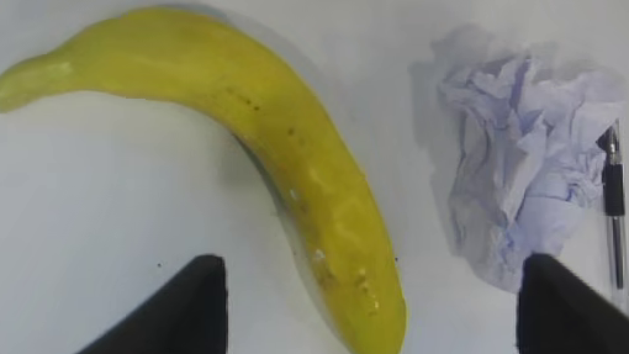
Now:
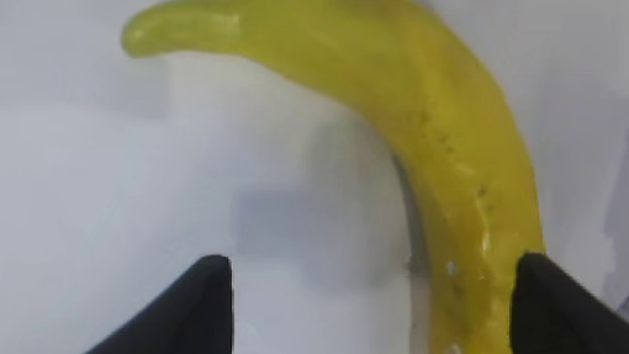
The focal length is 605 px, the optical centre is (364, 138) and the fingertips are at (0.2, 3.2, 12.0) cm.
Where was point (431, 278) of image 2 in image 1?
[288, 210]
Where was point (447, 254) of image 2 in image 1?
[287, 185]
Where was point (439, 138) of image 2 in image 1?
[245, 102]
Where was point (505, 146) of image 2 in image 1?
[296, 95]
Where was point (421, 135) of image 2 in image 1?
[231, 103]
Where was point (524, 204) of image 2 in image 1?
[325, 131]
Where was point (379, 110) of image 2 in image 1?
[194, 95]
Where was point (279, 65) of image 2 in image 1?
[114, 88]
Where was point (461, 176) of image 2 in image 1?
[271, 125]
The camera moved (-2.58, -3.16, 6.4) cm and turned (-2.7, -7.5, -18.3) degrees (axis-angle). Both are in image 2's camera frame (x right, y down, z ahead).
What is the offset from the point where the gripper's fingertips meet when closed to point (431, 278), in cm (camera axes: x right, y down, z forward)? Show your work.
In image 1: (288, 210)
Lens distortion: small
Without the rotation = (288, 210) rotated by (2.7, 7.5, 18.3) degrees = (352, 166)
Disparity in y = 166 - 278 = -112 px
Pixels from centre = 166 - 138 = 28 px
Depth = (focal length × move down - pixels from centre × move ahead) / disparity = (605 × (-3.16) - 28 × 6.4) / (-112) = (-1911.8 - 179.2) / (-112) = -2091 / (-112) = 18.7 cm
Right of the camera = (x - centre x) × depth / focal length = (431 - 364) × 18.7 / 605 = 2.1 cm
Down from the camera = (y - centre y) × depth / focal length = (278 - 138) × 18.7 / 605 = 4.3 cm
Offset = (right, down, depth) - fingertips = (2.1, 4.3, 18.7) - (0.2, 3.2, 12.0) = (1.9, 1.1, 6.7) cm
Would closing now pinch that exact spot? no
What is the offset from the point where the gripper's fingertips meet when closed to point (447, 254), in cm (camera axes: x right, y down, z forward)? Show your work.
In image 1: (287, 185)
Lens distortion: small
Without the rotation = (287, 185) rotated by (2.7, 7.5, 18.3) degrees = (359, 143)
Disparity in y = 143 - 254 = -111 px
Pixels from centre = 143 - 138 = 5 px
Depth = (focal length × move down - pixels from centre × move ahead) / disparity = (605 × (-3.16) - 5 × 6.4) / (-111) = (-1911.8 - 32) / (-111) = -1943.8 / (-111) = 17.5 cm
Right of the camera = (x - centre x) × depth / focal length = (447 - 364) × 17.5 / 605 = 2.4 cm
Down from the camera = (y - centre y) × depth / focal length = (254 - 138) × 17.5 / 605 = 3.4 cm
Offset = (right, down, depth) - fingertips = (2.4, 3.4, 17.5) - (0.2, 3.2, 12.0) = (2.2, 0.2, 5.5) cm
Would closing now pinch that exact spot? no
